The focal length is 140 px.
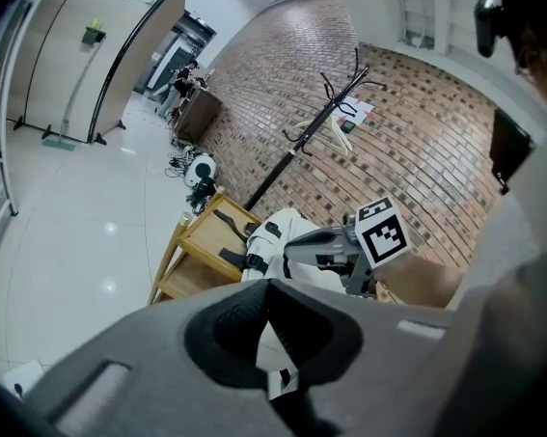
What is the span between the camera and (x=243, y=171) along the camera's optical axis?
1491 millimetres

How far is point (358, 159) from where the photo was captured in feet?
2.837

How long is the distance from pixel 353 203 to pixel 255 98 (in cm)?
176.2

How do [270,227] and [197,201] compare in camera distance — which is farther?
[197,201]

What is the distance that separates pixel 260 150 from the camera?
137.6 centimetres

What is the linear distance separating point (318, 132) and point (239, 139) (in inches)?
39.11

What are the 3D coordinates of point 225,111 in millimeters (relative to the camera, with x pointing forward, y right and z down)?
(1919, -764, -1705)

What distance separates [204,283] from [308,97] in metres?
1.615

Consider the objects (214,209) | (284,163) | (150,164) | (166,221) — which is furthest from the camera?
(150,164)

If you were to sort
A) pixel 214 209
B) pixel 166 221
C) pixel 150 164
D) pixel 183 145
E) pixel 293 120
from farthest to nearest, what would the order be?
pixel 183 145 > pixel 150 164 > pixel 293 120 > pixel 166 221 > pixel 214 209

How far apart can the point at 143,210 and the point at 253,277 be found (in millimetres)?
1164

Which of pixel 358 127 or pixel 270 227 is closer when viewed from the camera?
pixel 270 227

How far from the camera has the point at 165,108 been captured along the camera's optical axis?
2435 millimetres

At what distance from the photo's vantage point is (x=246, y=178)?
1.447 meters

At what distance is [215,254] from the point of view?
31.2 cm

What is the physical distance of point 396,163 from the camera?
0.724 metres

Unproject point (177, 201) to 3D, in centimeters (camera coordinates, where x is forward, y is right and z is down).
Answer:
(126.5, -94.6, -16.2)

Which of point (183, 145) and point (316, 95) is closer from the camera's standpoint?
point (316, 95)

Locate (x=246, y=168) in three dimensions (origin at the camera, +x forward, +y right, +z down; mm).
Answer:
(1468, -284, -530)

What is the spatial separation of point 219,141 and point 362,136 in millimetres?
1813

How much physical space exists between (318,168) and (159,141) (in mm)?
2430

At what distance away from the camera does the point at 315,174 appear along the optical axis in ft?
3.398

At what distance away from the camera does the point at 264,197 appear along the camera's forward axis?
128.8 cm
